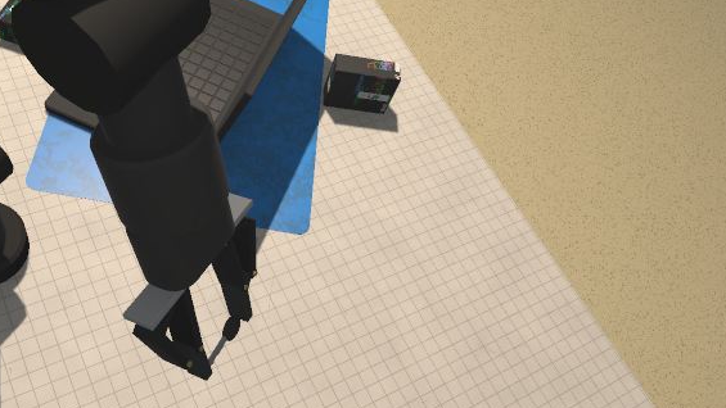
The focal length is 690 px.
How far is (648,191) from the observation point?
2.119 meters

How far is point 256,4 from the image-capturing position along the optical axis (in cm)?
99.1

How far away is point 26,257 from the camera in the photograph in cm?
72.1

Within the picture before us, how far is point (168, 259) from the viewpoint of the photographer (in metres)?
0.429

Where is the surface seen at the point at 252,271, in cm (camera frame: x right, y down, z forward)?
(-8.9, 5.4, 54.9)

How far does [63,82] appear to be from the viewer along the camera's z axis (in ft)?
1.142

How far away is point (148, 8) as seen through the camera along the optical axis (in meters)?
0.328

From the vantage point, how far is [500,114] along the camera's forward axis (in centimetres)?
211.2

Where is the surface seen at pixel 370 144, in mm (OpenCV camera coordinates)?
(10, -82, 936)

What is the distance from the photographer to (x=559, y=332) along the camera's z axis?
87.2cm

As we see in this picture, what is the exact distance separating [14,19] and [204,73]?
0.582 m
